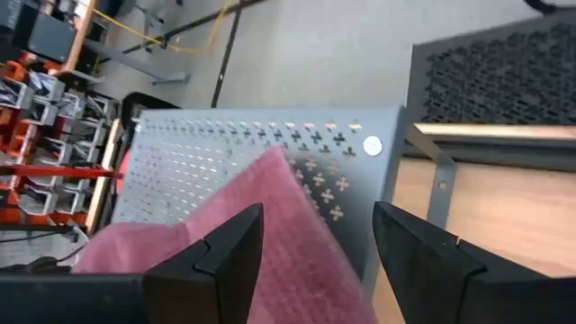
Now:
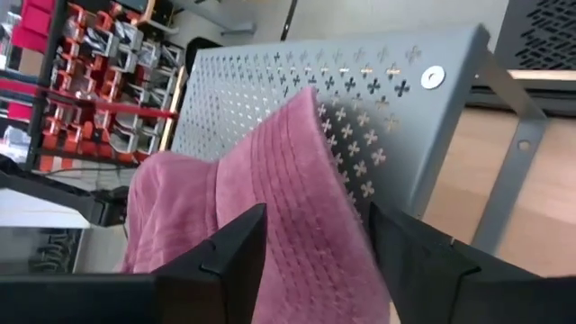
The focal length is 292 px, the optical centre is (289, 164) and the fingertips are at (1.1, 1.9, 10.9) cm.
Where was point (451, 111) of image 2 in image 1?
[390, 173]
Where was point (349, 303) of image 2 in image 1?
out of view
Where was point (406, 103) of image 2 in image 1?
[354, 167]
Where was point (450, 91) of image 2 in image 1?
[387, 157]
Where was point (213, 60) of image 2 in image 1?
[161, 122]
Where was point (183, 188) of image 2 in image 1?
[154, 258]
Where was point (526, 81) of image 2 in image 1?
[433, 135]
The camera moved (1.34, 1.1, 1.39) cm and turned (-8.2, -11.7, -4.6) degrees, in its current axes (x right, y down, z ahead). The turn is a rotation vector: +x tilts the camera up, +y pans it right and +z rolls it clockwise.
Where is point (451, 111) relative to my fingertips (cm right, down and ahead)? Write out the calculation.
Match in image 1: (390, 173)
Lens distortion: small
With the camera's turn undone = (390, 173) rotated by (8.2, 11.7, 4.6) degrees = (464, 141)
Disparity in y = 141 − 111 = 30 px
Pixels from centre = 141 − 164 = -23 px
Depth = (focal length × move down − pixels from centre × move ahead) ÷ disparity = (292 × 1.1 − (-23) × 1.39) ÷ 30 = (321.2 − (-31.97)) ÷ 30 = 353.17 ÷ 30 = 11.8 cm
Right of the camera = (x − centre x) × depth ÷ focal length = (451 − 289) × 11.8 ÷ 292 = 6.5 cm
Down from the camera = (y − centre y) × depth ÷ focal length = (111 − 164) × 11.8 ÷ 292 = -2.1 cm
From the fingertips = (right, down, depth) − fingertips = (6.5, -2.1, 11.8) − (1.1, 1.9, 10.9) = (5.4, -4.0, 0.9) cm
Is that point where the fingertips would close? no
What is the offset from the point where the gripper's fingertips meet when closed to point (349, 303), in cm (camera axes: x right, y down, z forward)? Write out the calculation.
Match in image 1: out of view, so can't triangulate
Depth by eye ≈ 10.6 cm
Right of the camera = (x − centre x) × depth ÷ focal length = (349 − 289) × 10.6 ÷ 292 = 2.2 cm
Down from the camera = (y − centre y) × depth ÷ focal length = (303 − 164) × 10.6 ÷ 292 = 5.0 cm
From the fingertips = (right, down, depth) − fingertips = (2.2, 5.0, 10.6) − (1.1, 1.9, 10.9) = (1.1, 3.1, -0.3) cm
Is that point where the fingertips would close? no
